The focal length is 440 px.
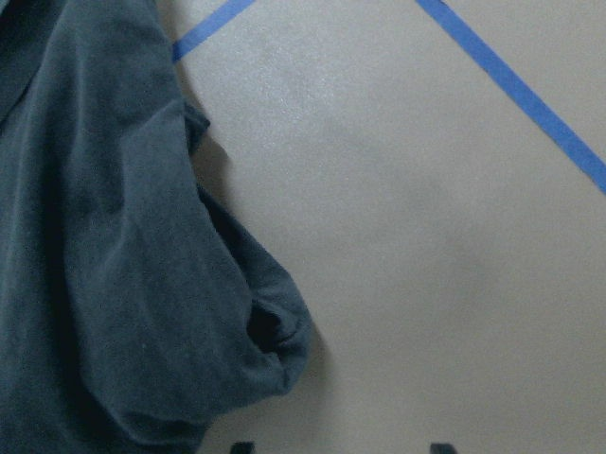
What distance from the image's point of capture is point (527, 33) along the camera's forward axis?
0.209 m

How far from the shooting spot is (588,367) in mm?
180

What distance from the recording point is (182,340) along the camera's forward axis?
0.477ft

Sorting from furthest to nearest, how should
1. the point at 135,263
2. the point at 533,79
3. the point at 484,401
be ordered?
the point at 533,79, the point at 484,401, the point at 135,263

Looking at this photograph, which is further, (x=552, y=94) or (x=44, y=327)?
(x=552, y=94)

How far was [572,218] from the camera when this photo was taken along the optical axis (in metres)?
0.191

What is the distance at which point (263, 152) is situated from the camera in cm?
21.6

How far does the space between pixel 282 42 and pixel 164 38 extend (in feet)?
0.199

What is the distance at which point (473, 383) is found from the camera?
0.185 m

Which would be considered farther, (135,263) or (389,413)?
(389,413)

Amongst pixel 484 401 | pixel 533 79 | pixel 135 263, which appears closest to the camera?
pixel 135 263

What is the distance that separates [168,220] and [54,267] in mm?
53

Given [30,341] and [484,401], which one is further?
[484,401]

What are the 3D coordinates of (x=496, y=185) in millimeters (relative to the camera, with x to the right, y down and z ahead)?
(87, -18, 198)

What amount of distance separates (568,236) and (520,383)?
0.218 feet

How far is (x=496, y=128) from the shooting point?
0.203 m

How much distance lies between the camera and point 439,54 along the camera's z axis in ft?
0.699

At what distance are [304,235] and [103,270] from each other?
0.088 metres

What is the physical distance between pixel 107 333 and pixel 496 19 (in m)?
0.221

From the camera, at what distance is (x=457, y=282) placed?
7.60 inches

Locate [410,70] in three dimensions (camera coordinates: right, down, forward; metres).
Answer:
(0.052, -0.076, 0.213)

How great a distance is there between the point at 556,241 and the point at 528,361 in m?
0.053

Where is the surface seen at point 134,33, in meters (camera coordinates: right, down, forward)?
(-0.073, -0.083, 0.189)
